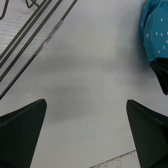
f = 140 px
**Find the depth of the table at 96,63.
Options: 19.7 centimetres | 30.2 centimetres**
30.2 centimetres

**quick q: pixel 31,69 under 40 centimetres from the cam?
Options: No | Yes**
Yes

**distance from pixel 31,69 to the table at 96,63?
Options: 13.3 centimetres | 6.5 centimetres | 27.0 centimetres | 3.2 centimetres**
13.3 centimetres

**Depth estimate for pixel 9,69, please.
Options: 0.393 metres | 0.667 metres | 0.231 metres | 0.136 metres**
0.231 metres

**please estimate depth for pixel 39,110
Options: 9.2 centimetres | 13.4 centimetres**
13.4 centimetres

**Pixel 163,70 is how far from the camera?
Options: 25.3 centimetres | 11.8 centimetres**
25.3 centimetres

